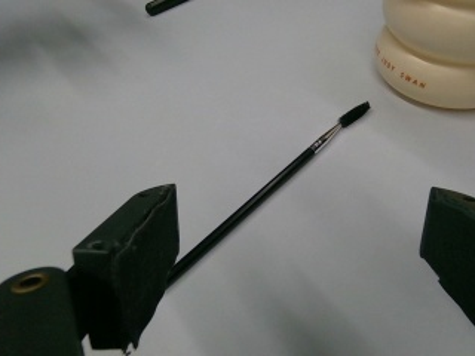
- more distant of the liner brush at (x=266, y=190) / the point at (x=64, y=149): the point at (x=64, y=149)
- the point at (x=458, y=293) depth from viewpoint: 7.6 cm
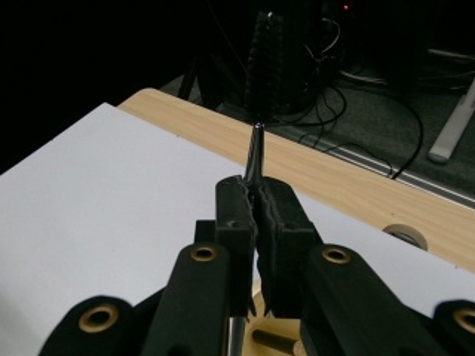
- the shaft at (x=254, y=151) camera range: 10.9 cm
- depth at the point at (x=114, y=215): 42.7 cm
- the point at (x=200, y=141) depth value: 53.4 cm
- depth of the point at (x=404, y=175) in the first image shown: 17.0 cm
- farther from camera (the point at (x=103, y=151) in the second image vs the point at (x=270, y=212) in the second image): the point at (x=103, y=151) in the second image
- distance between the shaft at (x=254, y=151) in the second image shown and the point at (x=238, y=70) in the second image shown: 144.4 cm
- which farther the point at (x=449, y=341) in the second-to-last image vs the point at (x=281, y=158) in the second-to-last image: the point at (x=281, y=158) in the second-to-last image
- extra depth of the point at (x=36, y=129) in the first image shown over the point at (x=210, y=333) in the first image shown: 11.7 cm
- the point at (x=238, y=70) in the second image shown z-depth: 147.0 cm
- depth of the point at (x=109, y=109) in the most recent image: 59.0 cm
